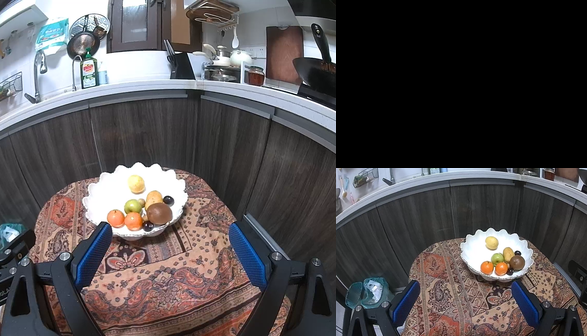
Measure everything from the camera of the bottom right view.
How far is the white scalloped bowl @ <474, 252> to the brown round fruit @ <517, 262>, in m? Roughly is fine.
0.18 m
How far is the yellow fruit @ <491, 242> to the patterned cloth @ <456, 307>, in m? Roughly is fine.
0.29 m
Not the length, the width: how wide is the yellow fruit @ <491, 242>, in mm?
55 mm
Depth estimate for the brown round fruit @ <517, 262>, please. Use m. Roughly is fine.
0.35 m
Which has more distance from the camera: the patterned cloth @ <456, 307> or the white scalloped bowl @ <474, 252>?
the white scalloped bowl
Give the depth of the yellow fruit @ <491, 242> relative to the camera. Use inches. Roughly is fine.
18 in
